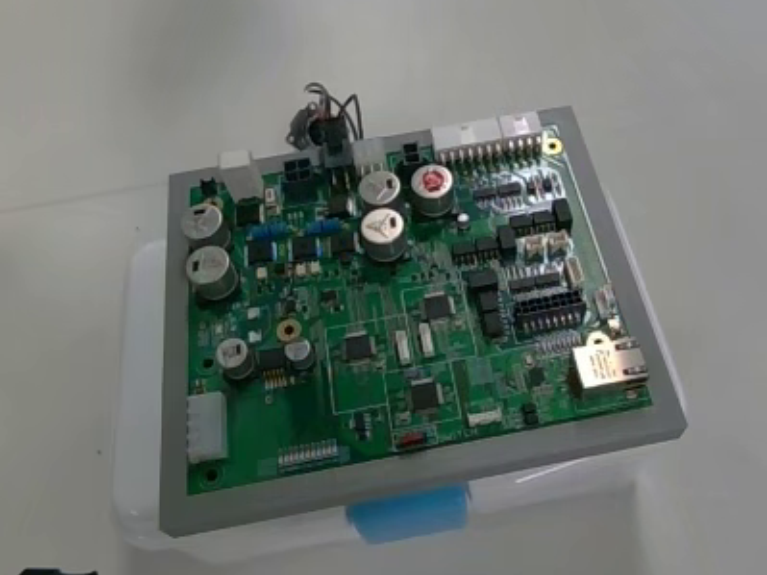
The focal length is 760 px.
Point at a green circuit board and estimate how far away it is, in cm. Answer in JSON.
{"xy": [418, 350], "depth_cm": 29.3}
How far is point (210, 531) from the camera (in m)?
0.267
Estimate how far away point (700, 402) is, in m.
0.421
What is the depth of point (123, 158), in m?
0.549
